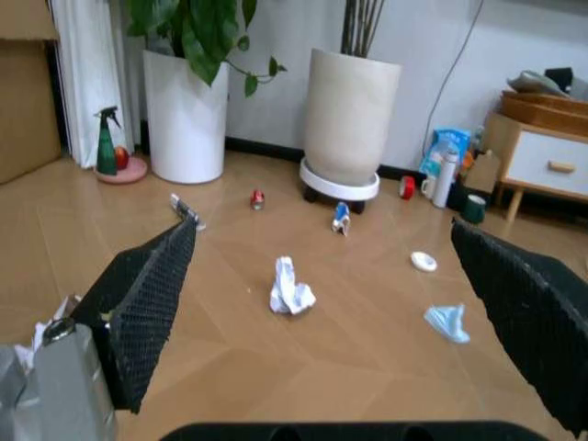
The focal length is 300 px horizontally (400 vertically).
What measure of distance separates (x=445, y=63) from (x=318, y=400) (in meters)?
1.60

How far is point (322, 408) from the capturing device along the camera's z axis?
2.072 ft

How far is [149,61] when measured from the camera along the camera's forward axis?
3.986ft

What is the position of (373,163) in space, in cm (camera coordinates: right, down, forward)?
(36.6, -19.8, 133.1)

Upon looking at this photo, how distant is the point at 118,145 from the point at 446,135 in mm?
1719

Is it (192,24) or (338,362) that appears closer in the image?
(338,362)

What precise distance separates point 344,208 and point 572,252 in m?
1.15

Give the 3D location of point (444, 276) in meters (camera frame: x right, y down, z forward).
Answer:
(0.568, 0.152, 1.099)

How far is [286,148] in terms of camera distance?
1829mm

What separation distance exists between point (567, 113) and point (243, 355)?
1706 mm

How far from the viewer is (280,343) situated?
75.0 centimetres

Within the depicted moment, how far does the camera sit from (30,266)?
0.81m

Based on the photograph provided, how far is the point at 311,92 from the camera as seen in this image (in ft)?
4.34

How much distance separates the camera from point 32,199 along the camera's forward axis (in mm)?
1062

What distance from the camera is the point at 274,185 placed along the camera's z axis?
4.958ft

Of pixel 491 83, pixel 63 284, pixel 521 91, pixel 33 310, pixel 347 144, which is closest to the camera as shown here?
pixel 33 310

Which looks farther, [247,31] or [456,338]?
[247,31]

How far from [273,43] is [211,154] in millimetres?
652

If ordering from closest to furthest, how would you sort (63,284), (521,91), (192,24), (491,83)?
1. (63,284)
2. (192,24)
3. (521,91)
4. (491,83)

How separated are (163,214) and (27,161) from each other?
61.0cm

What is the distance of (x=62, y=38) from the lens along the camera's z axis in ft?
3.88

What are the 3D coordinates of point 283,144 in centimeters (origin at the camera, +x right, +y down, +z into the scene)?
(-5.3, -35.8, 183.5)
